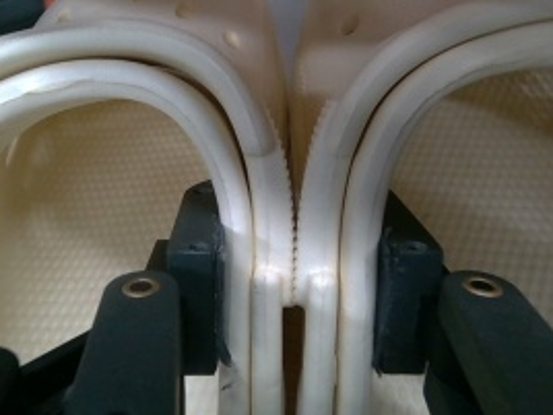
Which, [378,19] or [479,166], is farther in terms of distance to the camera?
[479,166]

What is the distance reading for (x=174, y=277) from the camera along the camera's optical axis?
7.3cm

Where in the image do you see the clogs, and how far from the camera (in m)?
[69,151], 0.159 m

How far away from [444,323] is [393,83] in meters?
0.039

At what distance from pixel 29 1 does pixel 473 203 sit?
0.263m

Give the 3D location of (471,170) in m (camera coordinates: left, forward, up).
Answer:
(-0.064, 0.151, 0.012)

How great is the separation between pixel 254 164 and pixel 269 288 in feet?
0.072

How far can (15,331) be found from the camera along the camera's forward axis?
136 millimetres

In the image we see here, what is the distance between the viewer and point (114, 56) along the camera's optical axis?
8.0cm

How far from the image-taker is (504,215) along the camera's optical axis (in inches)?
5.59

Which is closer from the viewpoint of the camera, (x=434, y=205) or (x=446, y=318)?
(x=446, y=318)

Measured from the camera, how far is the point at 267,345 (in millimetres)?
81

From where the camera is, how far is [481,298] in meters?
0.069

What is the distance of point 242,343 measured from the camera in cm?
8.1

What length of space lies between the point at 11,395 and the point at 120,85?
53 millimetres

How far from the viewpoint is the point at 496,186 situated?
146 millimetres

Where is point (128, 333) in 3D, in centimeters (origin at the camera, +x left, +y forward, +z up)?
(2.0, 6.0, -1.7)

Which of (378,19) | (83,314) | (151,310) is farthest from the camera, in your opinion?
(83,314)
